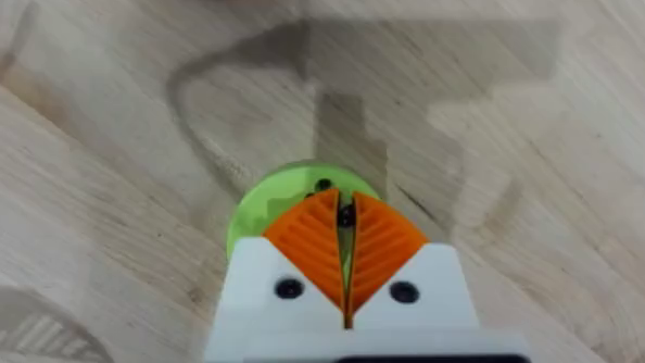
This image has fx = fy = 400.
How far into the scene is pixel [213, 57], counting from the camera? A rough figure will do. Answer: It's about 20 cm away.
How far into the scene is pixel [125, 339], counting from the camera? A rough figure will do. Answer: It's about 25 cm away.
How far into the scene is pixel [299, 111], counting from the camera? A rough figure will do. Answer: It's about 21 cm away.
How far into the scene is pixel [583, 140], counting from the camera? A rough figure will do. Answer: It's about 22 cm away.
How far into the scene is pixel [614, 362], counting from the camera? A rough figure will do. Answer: It's about 26 cm away.
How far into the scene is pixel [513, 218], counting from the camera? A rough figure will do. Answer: It's about 23 cm away.
